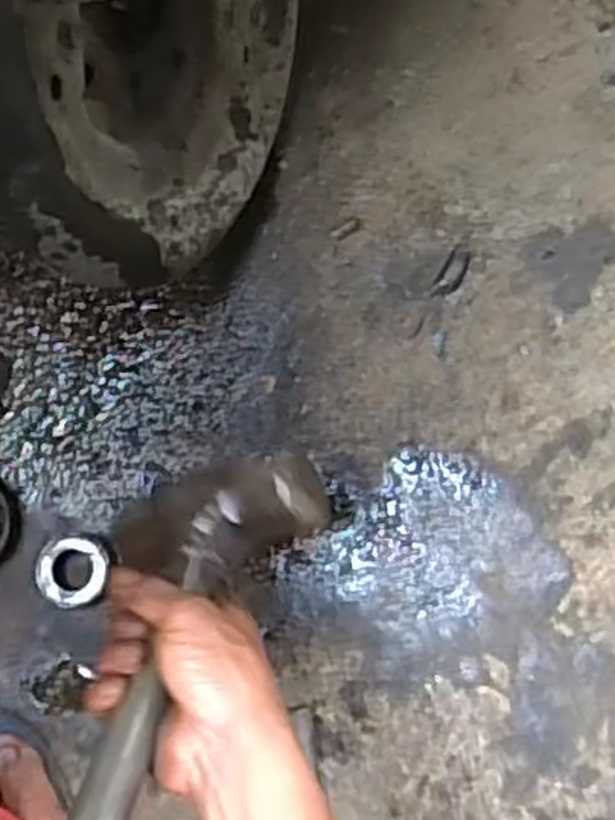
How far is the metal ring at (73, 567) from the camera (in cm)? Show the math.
Edges: (33, 572), (110, 572)
Physical size ≈ 5.3 cm
Size in the image = 110 - 33 = 77 px
Focal length ≈ 950 px
Distance from the camera = focal length · physical size / size in the image = 950 · 5.3 / 77 = 65.4 cm
